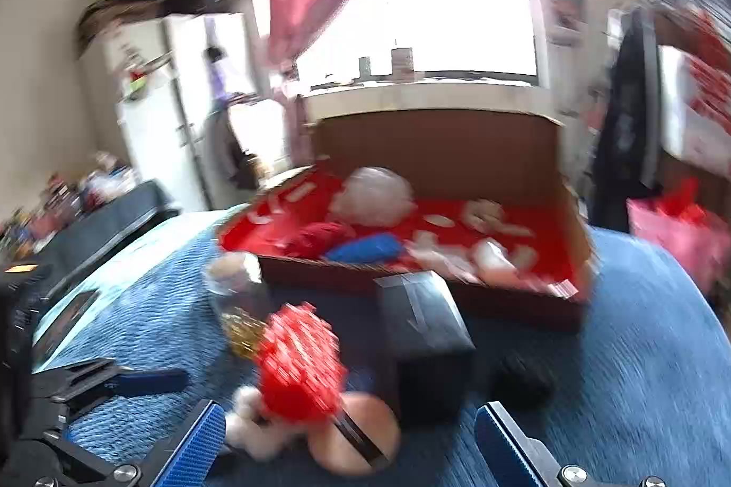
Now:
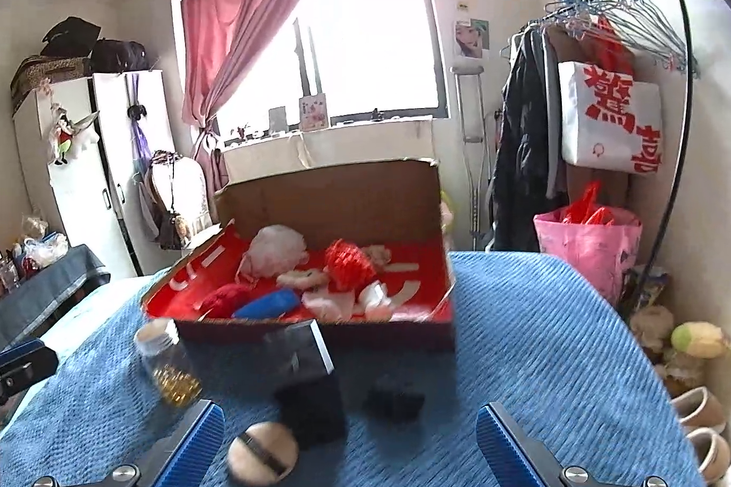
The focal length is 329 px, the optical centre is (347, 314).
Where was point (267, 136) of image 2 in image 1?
[355, 85]
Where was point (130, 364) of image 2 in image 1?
[195, 302]
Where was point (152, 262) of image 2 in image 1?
[227, 199]
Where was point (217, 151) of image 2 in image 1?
[298, 96]
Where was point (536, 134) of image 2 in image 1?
[638, 119]
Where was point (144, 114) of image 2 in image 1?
[223, 55]
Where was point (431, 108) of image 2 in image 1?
[525, 75]
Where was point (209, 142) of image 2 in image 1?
[288, 87]
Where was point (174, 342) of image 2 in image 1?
[254, 279]
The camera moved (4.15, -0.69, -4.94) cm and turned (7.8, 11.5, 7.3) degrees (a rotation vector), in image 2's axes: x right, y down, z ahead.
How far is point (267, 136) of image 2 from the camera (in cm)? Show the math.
In image 1: (355, 85)
Lens distortion: too large to triangulate
Depth ≈ 190.9 cm
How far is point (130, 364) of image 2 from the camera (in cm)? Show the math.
In image 1: (195, 302)
Lens distortion: too large to triangulate
Depth ≈ 34.5 cm
